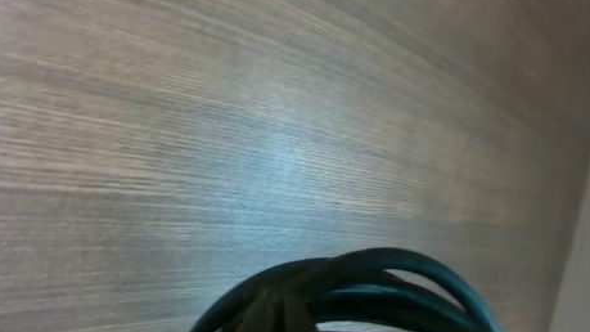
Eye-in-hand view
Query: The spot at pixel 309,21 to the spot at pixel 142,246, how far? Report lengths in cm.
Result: about 18.9 centimeters
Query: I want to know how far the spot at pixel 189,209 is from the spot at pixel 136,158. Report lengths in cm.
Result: about 4.7 centimeters
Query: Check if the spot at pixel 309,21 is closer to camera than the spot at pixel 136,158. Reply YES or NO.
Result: NO
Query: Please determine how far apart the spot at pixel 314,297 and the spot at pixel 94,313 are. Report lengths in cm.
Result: about 17.5 centimeters
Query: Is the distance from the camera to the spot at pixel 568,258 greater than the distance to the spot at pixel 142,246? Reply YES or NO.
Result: YES
